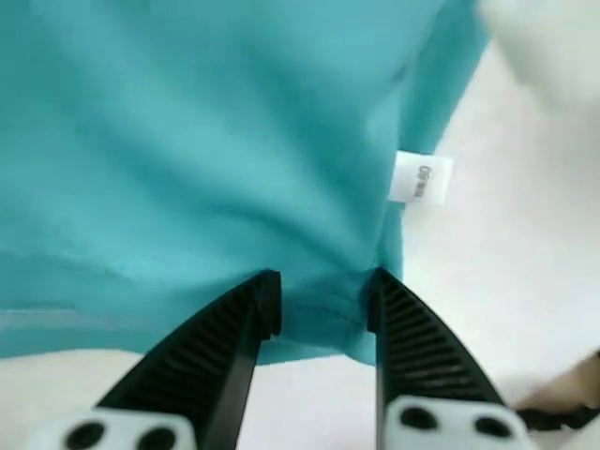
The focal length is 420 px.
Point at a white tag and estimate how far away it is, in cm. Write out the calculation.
Position in the image: (422, 175)
Edges: (417, 202), (424, 154)
Apparent span = √((424 − 417)² + (202 − 154)²) = 49 px
True span ≈ 1.4 cm
Distance from the camera = focal length × true span ÷ apparent span = 420 × 1.4 ÷ 49 = 12.0 cm
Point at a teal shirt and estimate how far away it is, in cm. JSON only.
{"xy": [194, 144], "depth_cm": 11.3}
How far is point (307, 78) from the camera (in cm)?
10.8
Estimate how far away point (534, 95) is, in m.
0.12
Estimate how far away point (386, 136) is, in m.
0.12
